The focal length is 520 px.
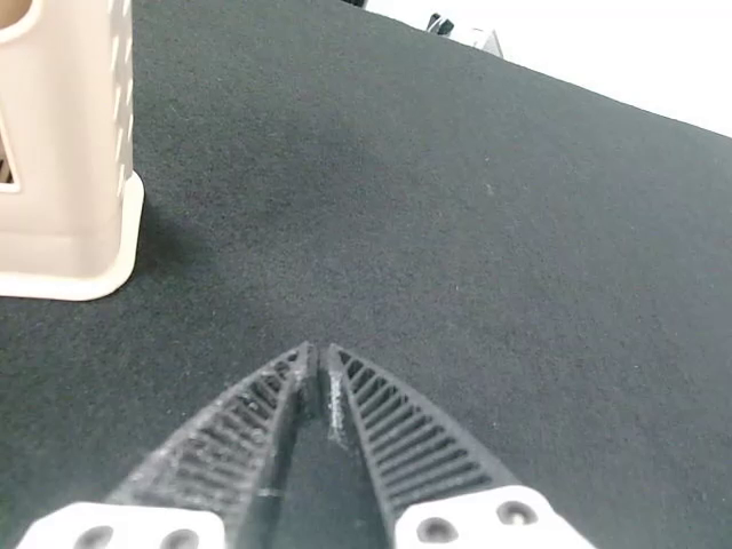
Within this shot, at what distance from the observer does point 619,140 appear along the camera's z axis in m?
0.357

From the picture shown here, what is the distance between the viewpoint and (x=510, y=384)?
0.219 metres

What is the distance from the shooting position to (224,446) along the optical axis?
9.4 centimetres

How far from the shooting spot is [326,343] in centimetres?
20.4

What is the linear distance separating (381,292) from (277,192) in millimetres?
67

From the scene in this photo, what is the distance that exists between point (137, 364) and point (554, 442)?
0.162 m

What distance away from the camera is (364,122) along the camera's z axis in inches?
11.32

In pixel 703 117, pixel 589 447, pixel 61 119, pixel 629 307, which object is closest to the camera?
pixel 61 119

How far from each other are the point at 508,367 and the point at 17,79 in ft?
0.644

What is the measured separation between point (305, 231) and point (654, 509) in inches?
7.17

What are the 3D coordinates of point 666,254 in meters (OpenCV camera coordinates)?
(0.177, -0.007, 0.301)

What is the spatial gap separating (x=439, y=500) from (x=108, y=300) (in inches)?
5.94

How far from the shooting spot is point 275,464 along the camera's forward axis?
0.312 ft

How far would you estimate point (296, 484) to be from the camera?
0.565 feet

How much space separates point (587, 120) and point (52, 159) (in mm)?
332

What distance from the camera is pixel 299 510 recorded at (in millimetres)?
168

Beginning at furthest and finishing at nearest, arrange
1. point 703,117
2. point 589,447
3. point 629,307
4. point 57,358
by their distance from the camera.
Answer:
point 703,117 > point 629,307 > point 589,447 > point 57,358

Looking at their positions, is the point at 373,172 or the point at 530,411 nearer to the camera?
the point at 530,411

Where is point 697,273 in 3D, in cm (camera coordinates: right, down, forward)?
(19.4, 0.4, 29.9)

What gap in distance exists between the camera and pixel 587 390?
22.9 centimetres

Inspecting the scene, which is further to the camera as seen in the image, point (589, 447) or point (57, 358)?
point (589, 447)

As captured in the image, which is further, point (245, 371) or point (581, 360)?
point (581, 360)

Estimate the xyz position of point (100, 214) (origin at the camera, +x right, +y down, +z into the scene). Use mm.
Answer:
(-80, -16, 161)
